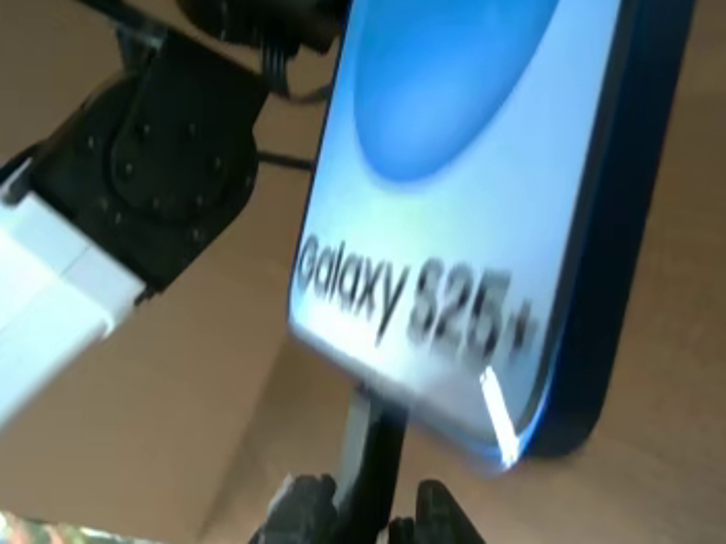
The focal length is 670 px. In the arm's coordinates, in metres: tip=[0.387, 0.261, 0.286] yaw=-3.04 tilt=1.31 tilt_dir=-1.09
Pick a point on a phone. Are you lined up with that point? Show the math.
Phone: at (513, 44)
Going straight down, the gripper lands at: (375, 508)
Offset right in the image ≈ 0.052 m
Offset up in the image ≈ 0.033 m
Image right, in the arm's axes = (cos(yaw), sin(yaw)) = (cos(-3.04), sin(-3.04)) = (-0.995, -0.101)
Image up, in the arm's axes = (-sin(yaw), cos(yaw)) = (0.101, -0.995)
Move = offset right × image right + offset up × image up = 0.052 × (-0.995, -0.101) + 0.033 × (0.101, -0.995) = (-0.048, -0.038) m
Goal = tip + move = (0.387, 0.261) + (-0.048, -0.038) = (0.339, 0.223) m
Length of the move = √((-0.048)² + (-0.038)²) = 0.061 m
Lined up (within 0.02 m)? 0.061 ≥ 0.02, so no
